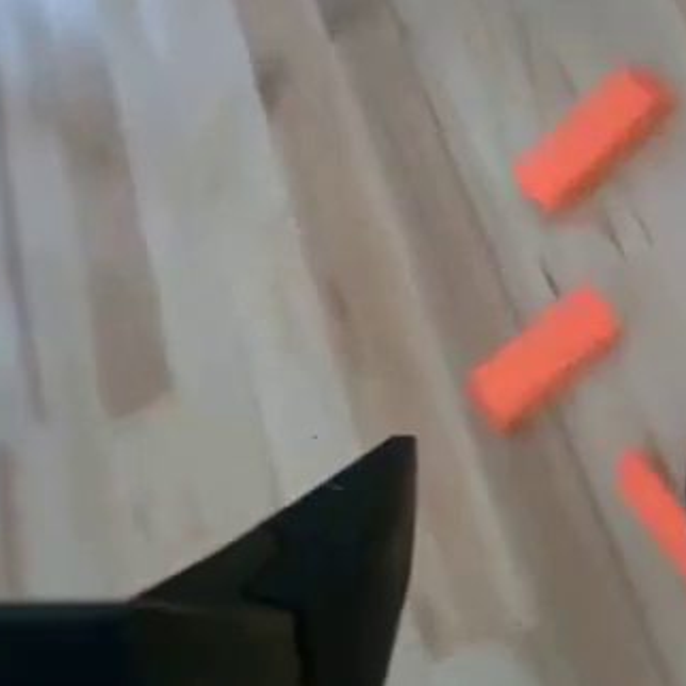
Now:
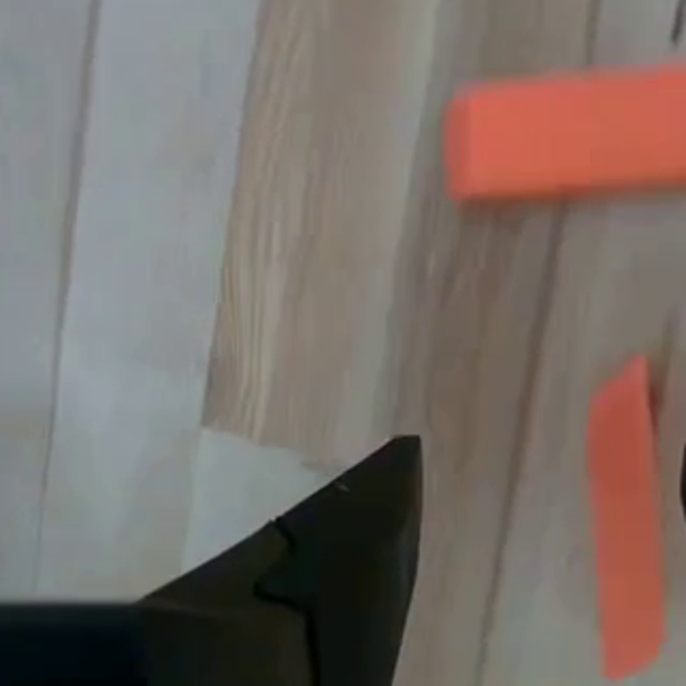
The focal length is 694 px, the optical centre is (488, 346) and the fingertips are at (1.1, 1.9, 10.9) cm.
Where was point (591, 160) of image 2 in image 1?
[548, 368]
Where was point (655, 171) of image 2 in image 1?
[581, 356]
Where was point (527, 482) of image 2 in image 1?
[629, 565]
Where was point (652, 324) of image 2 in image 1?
[635, 430]
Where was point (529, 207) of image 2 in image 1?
[535, 416]
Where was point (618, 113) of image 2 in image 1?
[547, 341]
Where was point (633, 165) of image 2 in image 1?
[569, 360]
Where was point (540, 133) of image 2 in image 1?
[516, 372]
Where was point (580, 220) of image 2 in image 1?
[566, 408]
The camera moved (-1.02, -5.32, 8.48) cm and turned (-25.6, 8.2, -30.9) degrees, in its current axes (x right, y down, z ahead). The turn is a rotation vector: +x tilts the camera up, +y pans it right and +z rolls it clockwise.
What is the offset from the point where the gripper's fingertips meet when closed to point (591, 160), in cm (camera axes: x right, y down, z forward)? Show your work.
Same point in image 1: (548, 368)
Lens distortion: small
Without the rotation = (548, 368) rotated by (25.6, -8.2, 30.9) degrees = (519, 60)
Parallax in y = 60 - 160 = -100 px
Pixels from centre = 60 - 346 = -286 px
Depth = (focal length * move down - pixels from centre * move ahead) / parallax = (694 * (-5.32) - (-286) * 8.48) / (-100) = (-3692.08 - (-2425.28)) / (-100) = -1266.8 / (-100) = 12.7 cm
Right of the camera = (x - centre x) * depth / focal length = (591 - 488) * 12.7 / 694 = 1.9 cm
Down from the camera = (y - centre y) * depth / focal length = (160 - 346) * 12.7 / 694 = -3.4 cm
Offset = (right, down, depth) - fingertips = (1.9, -3.4, 12.7) - (1.1, 1.9, 10.9) = (0.8, -5.3, 1.8) cm
Between the fingers? no
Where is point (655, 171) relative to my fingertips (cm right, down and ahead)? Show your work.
Same point in image 1: (581, 356)
Lens distortion: small
Without the rotation = (581, 356) rotated by (25.6, -8.2, 30.9) degrees = (555, 68)
Parallax in y = 68 - 171 = -103 px
Pixels from centre = 68 - 346 = -278 px
Depth = (focal length * move down - pixels from centre * move ahead) / parallax = (694 * (-5.32) - (-278) * 8.48) / (-103) = (-3692.08 - (-2357.44)) / (-103) = -1334.64 / (-103) = 13.0 cm
Right of the camera = (x - centre x) * depth / focal length = (655 - 488) * 13.0 / 694 = 3.1 cm
Down from the camera = (y - centre y) * depth / focal length = (171 - 346) * 13.0 / 694 = -3.3 cm
Offset = (right, down, depth) - fingertips = (3.1, -3.3, 13.0) - (1.1, 1.9, 10.9) = (2.0, -5.2, 2.1) cm
Between the fingers? no
